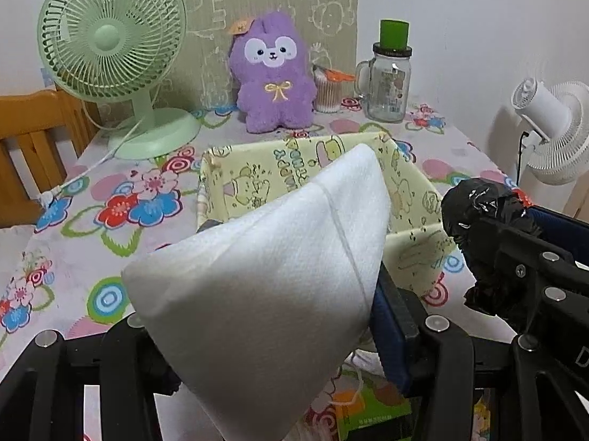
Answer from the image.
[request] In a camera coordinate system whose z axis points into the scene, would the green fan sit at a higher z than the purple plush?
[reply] no
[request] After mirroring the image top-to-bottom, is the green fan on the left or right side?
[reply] left
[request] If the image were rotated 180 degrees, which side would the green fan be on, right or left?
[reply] right
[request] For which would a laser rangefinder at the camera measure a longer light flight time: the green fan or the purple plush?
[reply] the purple plush
